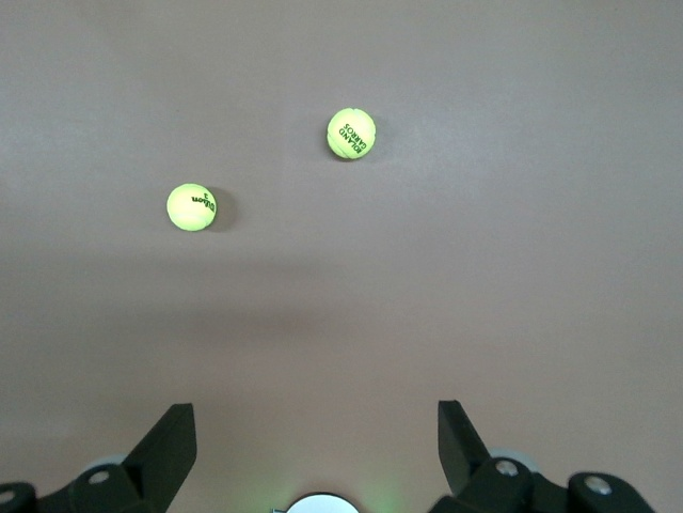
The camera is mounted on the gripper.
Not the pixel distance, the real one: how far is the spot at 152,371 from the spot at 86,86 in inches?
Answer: Estimated: 17.9 inches.
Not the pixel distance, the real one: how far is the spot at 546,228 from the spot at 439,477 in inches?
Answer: Estimated: 17.9 inches.
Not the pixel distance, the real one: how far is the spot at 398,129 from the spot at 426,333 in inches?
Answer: Estimated: 12.7 inches.
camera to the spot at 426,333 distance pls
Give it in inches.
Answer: 26.2 inches, roughly.
